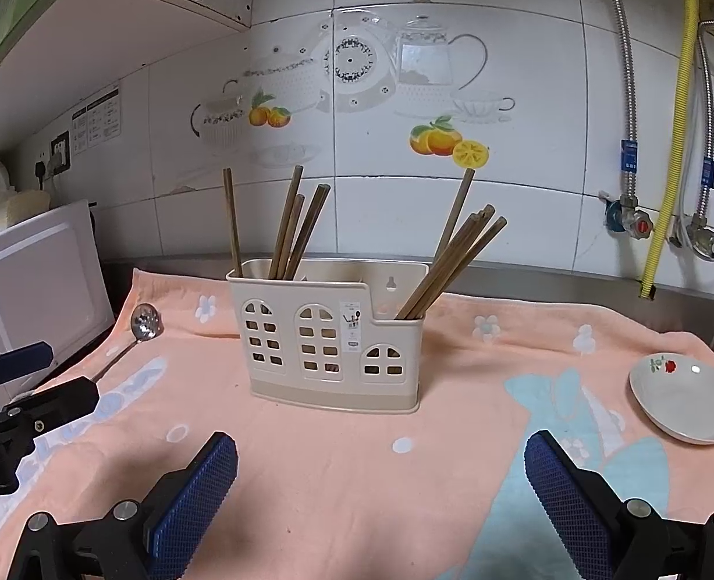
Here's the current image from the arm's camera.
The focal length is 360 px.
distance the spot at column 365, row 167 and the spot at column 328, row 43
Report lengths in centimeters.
~18.7 cm
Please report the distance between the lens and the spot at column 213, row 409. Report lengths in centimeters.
~36.5 cm
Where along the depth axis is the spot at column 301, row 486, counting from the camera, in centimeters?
~26.8 cm
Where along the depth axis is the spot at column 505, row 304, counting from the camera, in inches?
~17.2 in
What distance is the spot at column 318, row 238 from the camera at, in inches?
~19.8 in
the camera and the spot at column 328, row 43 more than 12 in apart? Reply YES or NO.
YES
